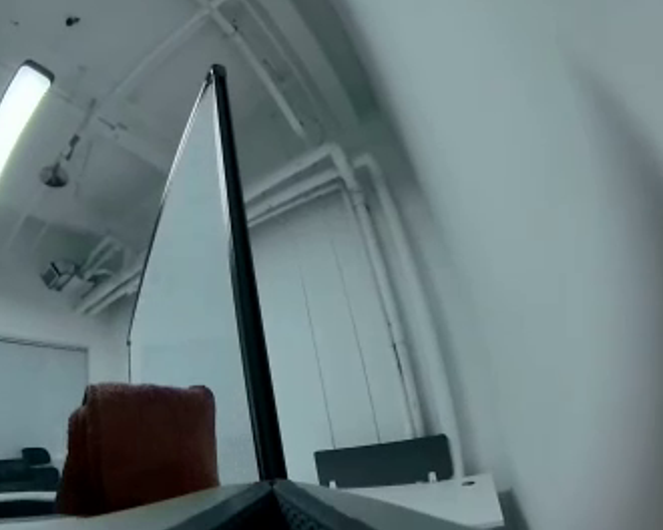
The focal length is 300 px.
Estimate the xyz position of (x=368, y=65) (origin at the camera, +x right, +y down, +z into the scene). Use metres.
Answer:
(0.259, -1.234, 1.820)

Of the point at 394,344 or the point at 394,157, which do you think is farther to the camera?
the point at 394,157

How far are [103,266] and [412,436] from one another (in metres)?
3.34

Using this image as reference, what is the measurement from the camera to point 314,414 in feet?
6.24

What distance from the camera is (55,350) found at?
7.929ft

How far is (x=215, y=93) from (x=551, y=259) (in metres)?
0.61

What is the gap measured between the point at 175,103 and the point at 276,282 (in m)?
1.66

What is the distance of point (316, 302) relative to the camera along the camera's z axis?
2.15 metres

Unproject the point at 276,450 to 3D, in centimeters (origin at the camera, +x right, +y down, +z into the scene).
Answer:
(-3.5, 12.8, 18.1)

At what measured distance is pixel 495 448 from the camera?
4.970 feet

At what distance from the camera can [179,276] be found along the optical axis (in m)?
0.41

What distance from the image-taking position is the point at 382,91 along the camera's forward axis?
1.84 meters

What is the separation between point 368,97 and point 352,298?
1.65 metres

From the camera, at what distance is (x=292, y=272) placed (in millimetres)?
2293

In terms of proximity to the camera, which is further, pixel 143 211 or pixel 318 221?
pixel 143 211

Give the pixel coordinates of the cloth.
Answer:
[143, 444]

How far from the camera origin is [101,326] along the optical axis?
121.03 inches
